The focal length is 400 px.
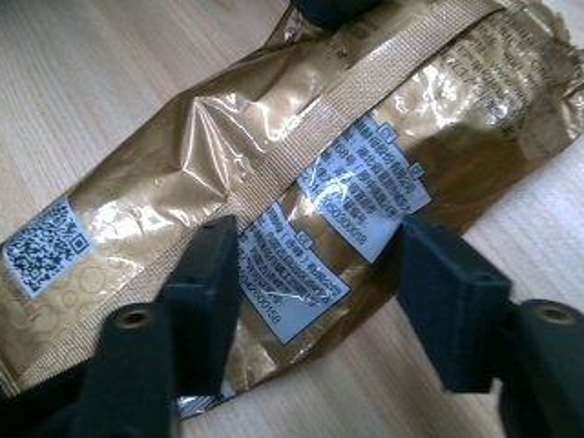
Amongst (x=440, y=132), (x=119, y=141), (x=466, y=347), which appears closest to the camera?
(x=466, y=347)

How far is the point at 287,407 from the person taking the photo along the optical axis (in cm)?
10.9

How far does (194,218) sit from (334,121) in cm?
4.3

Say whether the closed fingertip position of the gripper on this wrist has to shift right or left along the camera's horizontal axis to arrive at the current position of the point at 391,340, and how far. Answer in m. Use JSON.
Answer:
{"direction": "right", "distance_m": 0.020}

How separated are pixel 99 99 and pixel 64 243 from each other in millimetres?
72

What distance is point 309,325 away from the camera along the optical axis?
0.328ft

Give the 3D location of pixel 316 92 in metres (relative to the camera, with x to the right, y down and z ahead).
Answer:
(0.006, -0.032, 0.099)

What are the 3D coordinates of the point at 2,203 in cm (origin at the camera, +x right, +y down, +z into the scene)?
(-11.1, -0.6, 15.0)

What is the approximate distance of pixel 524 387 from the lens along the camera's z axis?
57 millimetres

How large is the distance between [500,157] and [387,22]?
0.044 metres

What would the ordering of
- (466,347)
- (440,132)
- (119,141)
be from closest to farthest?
(466,347)
(440,132)
(119,141)

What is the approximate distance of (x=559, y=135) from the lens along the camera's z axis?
10.3 cm

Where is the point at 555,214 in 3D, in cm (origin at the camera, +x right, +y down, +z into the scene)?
(7.1, -0.1, 10.7)

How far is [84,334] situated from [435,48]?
0.110m

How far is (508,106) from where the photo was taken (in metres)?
0.094

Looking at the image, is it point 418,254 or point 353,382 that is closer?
point 418,254

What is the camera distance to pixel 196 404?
10.0cm

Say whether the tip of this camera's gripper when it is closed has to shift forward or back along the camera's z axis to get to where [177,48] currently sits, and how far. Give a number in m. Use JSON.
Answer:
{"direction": "forward", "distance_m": 0.039}

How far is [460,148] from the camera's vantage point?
0.095 metres

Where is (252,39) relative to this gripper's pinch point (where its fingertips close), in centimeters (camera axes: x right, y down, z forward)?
(-2.2, -7.4, 3.2)

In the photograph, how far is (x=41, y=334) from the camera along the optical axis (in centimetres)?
10.3

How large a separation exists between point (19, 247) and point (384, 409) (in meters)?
0.110

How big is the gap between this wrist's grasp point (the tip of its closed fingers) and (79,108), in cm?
11.3

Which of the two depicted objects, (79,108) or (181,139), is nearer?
(181,139)

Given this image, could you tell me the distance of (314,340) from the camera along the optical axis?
101 mm

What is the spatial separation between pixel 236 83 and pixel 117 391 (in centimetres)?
8.1
